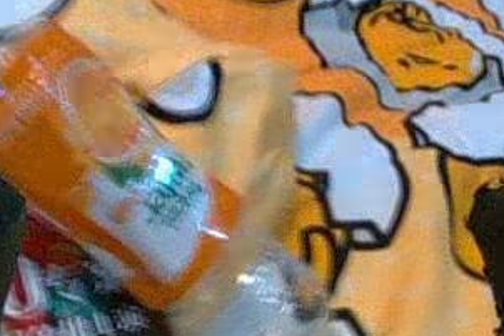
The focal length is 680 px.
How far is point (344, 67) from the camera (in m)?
0.452
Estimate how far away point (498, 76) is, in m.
0.491
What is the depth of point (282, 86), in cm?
32.1
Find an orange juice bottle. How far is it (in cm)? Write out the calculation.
Location: (55, 122)
Opposite edges: (54, 221), (142, 116)
Span in the image = sqrt((142 - 54)^2 + (221 - 116)^2) = 137 px
Real span: about 4.4 cm
Depth = focal length * real span / span in the image = 680 * 4.4 / 137 = 21.8 cm
